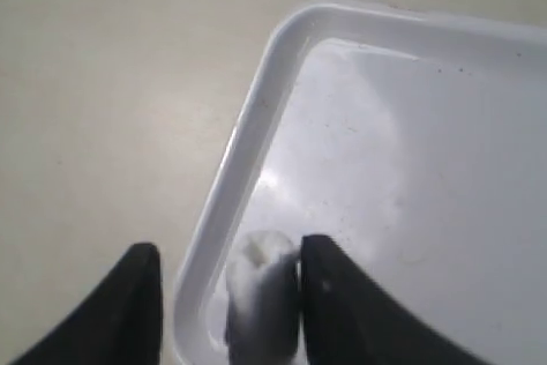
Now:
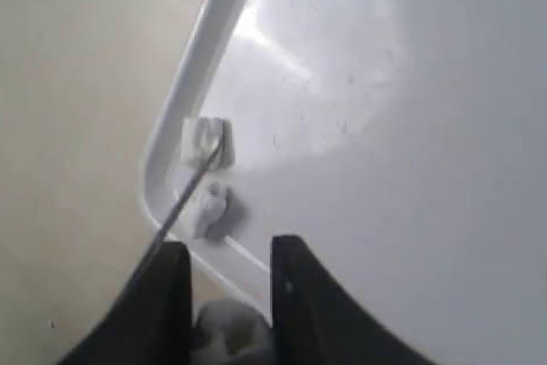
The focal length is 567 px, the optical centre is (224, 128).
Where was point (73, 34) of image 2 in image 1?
[92, 160]
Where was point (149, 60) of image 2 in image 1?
[175, 185]
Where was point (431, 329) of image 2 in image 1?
out of view
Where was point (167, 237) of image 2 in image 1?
out of view
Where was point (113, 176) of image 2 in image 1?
hidden
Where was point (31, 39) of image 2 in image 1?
[46, 167]
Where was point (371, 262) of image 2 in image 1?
out of view
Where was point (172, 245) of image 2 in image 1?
on the gripper
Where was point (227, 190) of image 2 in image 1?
hidden
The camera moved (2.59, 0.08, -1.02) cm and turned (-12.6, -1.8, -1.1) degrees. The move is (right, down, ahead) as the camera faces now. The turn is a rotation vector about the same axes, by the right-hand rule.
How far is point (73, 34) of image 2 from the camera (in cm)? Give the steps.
Match in image 1: (92, 160)
Lens distortion: small
Without the rotation = (92, 160) rotated by (12.6, 1.8, 1.1) degrees = (110, 32)
Shift in x = 110 − 73 = 37 px
Pixels from centre = 110 − 224 = -114 px
Depth = (focal length × move right − pixels from centre × move ahead) ÷ shift = (567 × 2.59 − (-114) × (-1.02)) ÷ 37 = (1468.53 − 116.28) ÷ 37 = 1352.25 ÷ 37 = 36.5 cm
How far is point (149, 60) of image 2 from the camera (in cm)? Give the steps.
Match in image 1: (175, 185)
Lens distortion: small
Without the rotation = (175, 185) rotated by (12.6, 1.8, 1.1) degrees = (193, 59)
Shift in x = 193 − 149 = 44 px
Pixels from centre = 193 − 224 = -31 px
Depth = (focal length × move right − pixels from centre × move ahead) ÷ shift = (567 × 2.59 − (-31) × (-1.02)) ÷ 44 = (1468.53 − 31.62) ÷ 44 = 1436.91 ÷ 44 = 32.7 cm
